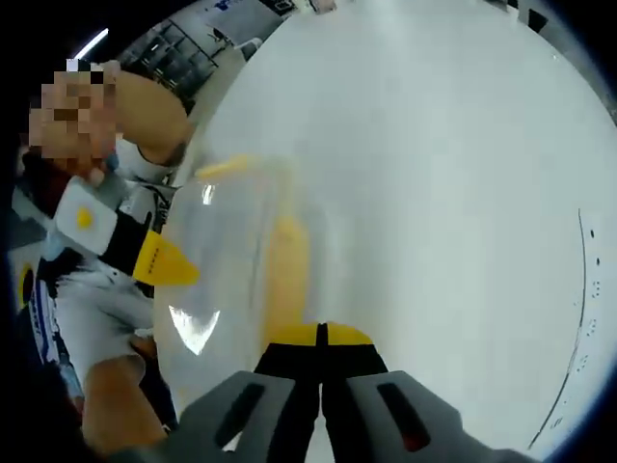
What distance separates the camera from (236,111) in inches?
12.38

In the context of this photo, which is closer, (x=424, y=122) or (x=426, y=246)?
(x=426, y=246)

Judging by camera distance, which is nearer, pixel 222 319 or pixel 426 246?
pixel 426 246

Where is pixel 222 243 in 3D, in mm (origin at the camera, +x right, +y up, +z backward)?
(-120, -11, -231)

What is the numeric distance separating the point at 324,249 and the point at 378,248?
0.157ft

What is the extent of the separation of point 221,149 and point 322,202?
0.23m

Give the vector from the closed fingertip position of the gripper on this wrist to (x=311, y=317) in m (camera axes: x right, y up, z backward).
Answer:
(-0.018, -0.018, -0.042)

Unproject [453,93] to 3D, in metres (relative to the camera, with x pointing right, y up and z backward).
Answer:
(0.171, 0.181, -0.170)

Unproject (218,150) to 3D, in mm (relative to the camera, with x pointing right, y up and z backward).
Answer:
(-172, 142, -293)

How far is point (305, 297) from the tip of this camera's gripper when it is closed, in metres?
0.06

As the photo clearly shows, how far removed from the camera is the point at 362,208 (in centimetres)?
17.8

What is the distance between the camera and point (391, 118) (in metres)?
0.19

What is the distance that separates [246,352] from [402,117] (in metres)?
0.31

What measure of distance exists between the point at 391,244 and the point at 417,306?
5.6cm

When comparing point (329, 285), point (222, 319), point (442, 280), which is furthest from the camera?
point (222, 319)

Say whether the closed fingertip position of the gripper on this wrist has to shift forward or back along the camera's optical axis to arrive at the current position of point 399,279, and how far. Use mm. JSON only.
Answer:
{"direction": "forward", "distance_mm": 25}

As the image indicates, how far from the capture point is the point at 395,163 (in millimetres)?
177

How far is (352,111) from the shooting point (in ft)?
0.70

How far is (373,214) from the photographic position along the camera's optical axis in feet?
0.57

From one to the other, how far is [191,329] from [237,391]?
0.25m

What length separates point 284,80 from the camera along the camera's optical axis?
28.9 centimetres

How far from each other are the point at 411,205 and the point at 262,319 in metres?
0.18

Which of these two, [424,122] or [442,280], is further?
[424,122]

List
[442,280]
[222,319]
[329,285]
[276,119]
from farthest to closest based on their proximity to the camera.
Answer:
[276,119] → [222,319] → [329,285] → [442,280]

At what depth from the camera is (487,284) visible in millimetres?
121

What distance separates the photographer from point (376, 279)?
159 millimetres

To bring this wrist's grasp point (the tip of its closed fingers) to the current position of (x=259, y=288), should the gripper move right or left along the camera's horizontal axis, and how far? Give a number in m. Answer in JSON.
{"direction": "left", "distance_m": 0.074}
